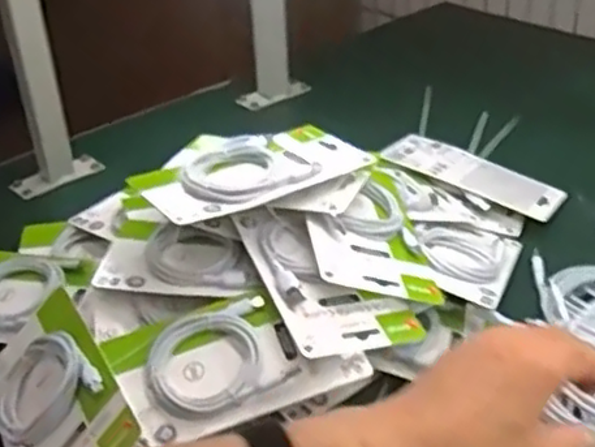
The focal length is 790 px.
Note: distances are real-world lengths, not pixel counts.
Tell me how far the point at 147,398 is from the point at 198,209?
13.9 centimetres

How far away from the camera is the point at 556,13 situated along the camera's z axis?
1900 millimetres

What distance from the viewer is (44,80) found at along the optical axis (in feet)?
2.813

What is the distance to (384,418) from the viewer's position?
38.2 centimetres

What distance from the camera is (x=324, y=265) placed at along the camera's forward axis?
57.8 centimetres

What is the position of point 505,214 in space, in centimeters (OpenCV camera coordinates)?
(20.9, -0.9, 79.7)

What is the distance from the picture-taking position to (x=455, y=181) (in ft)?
2.629

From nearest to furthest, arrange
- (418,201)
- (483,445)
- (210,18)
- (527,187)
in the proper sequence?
1. (483,445)
2. (418,201)
3. (527,187)
4. (210,18)

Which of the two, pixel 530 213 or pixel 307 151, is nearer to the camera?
pixel 307 151

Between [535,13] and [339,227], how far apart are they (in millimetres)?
1544

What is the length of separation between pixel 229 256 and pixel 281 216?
5.3 cm

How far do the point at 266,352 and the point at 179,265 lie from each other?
11.8cm

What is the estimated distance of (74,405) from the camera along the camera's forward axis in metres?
0.551

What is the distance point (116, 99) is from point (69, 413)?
555mm

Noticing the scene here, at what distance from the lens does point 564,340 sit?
426 mm

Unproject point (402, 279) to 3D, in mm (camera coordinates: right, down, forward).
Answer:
(80, 43, 606)

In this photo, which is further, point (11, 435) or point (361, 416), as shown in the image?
point (11, 435)

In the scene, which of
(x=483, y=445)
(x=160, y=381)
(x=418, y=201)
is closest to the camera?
(x=483, y=445)

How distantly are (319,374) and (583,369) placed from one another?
191 mm

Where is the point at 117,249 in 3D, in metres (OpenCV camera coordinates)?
(-0.149, 0.022, 0.662)

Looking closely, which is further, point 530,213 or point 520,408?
point 530,213

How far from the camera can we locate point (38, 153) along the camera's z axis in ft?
3.004

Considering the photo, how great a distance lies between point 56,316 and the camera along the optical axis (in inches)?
25.10
